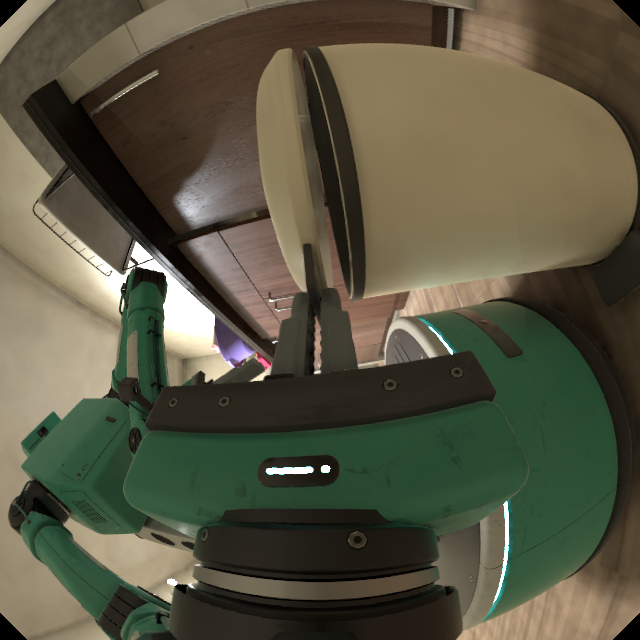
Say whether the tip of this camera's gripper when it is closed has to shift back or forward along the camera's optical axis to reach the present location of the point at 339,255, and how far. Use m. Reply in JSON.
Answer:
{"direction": "forward", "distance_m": 0.156}

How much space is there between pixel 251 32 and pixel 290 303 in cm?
94.4

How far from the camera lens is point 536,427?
15.7 cm

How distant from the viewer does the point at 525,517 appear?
120 mm

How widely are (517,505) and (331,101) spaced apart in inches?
11.81

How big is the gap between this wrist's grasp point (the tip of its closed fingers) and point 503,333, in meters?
0.224

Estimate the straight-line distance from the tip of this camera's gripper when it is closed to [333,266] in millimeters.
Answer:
738

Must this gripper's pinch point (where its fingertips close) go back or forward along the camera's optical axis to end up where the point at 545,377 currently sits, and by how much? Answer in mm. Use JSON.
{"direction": "forward", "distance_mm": 19}

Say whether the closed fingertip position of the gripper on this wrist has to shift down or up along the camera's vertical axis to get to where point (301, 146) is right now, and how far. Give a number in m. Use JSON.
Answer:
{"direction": "up", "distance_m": 0.075}

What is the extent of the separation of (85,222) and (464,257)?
39.53 inches

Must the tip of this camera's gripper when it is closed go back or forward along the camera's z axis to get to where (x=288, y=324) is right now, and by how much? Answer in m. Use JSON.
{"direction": "back", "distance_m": 0.035}

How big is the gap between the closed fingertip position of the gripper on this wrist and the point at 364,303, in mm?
1026

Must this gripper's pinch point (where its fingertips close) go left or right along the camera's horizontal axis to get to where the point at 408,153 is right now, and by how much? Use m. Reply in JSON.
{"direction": "right", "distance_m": 0.047}

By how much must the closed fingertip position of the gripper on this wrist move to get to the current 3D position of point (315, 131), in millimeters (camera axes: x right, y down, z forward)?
(-4, -228, 106)

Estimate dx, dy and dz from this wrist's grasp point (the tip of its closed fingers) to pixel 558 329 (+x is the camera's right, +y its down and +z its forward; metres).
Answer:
(0.290, 0.022, 0.058)

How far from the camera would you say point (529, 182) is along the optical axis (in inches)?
4.43

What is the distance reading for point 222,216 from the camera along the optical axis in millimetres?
642

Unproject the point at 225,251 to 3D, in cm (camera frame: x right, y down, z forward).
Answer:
(-28.3, -20.5, 73.0)

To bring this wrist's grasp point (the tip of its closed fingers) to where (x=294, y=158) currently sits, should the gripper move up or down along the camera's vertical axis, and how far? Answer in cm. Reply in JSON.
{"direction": "up", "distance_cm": 6.9}

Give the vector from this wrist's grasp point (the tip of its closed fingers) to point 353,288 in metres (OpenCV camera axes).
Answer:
(0.025, -0.012, 0.015)
